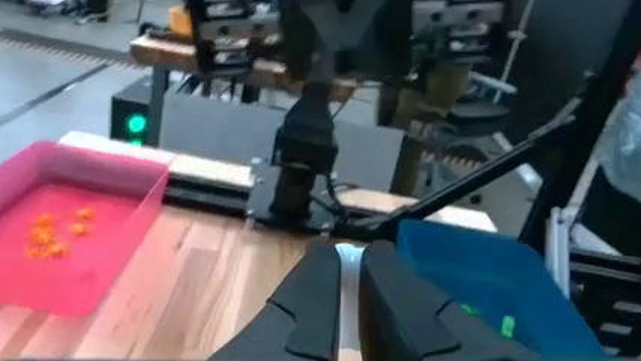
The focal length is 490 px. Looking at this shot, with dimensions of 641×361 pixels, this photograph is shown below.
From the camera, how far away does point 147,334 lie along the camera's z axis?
1.539ft

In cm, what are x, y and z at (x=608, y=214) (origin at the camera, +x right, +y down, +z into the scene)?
(167.3, 19.7, 287.0)

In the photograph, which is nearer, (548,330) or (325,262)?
(325,262)

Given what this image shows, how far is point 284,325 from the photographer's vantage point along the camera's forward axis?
66mm

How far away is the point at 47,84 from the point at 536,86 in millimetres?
3557

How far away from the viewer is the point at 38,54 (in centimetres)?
396.0

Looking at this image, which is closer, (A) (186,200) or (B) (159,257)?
(B) (159,257)

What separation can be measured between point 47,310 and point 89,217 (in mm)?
180

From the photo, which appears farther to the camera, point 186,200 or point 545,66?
point 545,66

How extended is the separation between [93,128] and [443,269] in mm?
2790

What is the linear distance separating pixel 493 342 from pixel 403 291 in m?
0.018

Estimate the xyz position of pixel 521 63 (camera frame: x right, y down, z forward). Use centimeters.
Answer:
(156.5, -90.8, 384.0)

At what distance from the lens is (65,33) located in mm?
4618

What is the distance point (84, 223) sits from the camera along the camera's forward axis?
0.605m

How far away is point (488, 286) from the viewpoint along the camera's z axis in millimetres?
677

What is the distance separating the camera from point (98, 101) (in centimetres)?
332.6

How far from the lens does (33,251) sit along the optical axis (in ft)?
1.753

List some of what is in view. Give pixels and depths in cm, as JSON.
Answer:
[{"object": "pink tray", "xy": [30, 226], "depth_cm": 57.6}]
